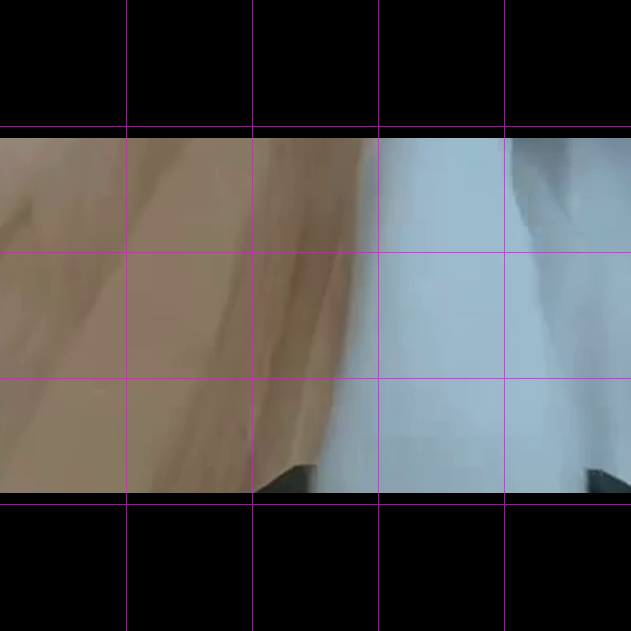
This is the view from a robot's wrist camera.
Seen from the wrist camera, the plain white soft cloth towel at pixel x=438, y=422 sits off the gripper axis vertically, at 1.7 cm up.
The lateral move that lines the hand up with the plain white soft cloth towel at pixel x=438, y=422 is 0.4 cm left.
